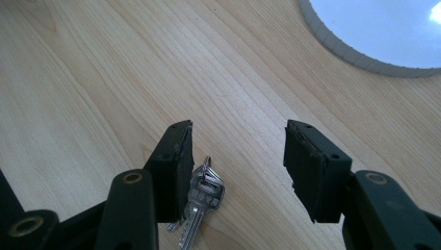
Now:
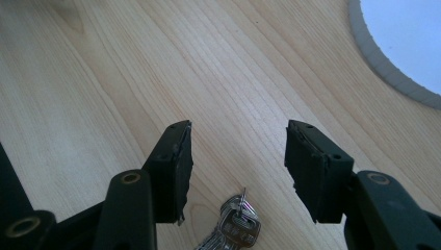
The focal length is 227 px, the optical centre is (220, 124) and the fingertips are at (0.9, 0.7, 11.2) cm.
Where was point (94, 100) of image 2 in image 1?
[70, 93]
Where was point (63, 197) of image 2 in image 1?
[55, 196]
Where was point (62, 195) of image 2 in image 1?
[53, 194]
